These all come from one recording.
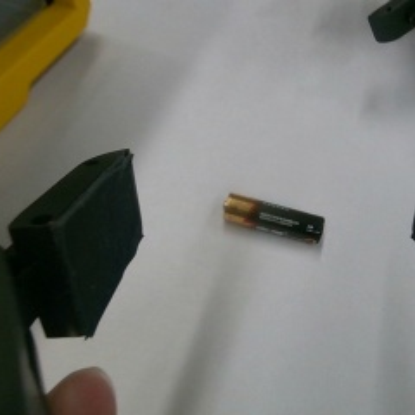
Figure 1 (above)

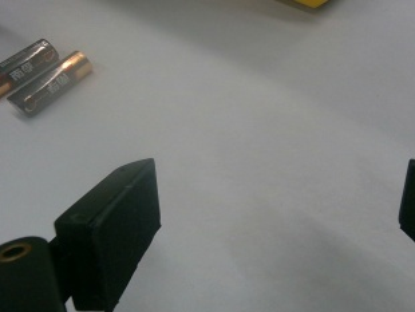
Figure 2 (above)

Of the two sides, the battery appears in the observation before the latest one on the right.
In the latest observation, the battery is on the left.
